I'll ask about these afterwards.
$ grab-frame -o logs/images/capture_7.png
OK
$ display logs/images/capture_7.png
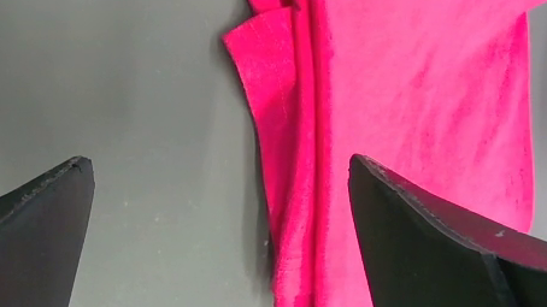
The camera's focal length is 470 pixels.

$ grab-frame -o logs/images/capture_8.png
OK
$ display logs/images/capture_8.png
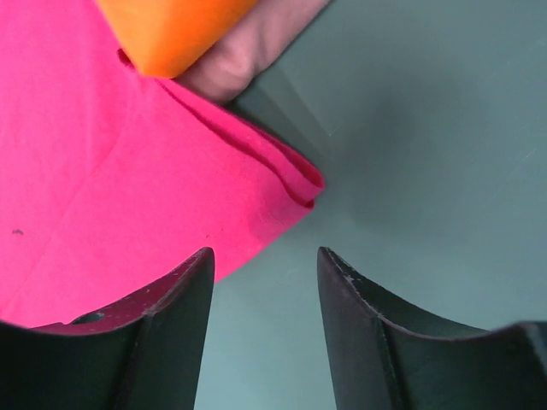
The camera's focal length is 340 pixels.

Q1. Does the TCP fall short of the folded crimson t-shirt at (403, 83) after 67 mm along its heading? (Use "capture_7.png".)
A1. yes

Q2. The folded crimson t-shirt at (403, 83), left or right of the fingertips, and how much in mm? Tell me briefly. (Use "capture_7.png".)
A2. 103 mm right or so.

